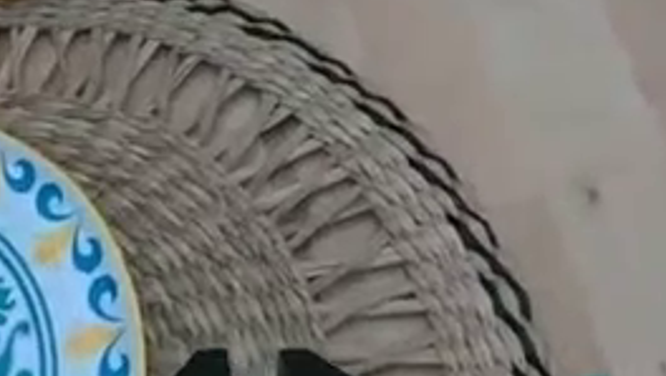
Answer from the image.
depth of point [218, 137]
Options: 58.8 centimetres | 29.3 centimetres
29.3 centimetres
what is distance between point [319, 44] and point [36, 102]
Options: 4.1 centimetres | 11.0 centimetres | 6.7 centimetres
11.0 centimetres
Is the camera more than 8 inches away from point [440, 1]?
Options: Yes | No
Yes
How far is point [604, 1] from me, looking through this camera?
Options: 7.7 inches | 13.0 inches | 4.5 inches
13.0 inches
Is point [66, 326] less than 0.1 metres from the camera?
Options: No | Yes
No
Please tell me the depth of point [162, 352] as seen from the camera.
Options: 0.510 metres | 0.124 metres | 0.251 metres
0.251 metres
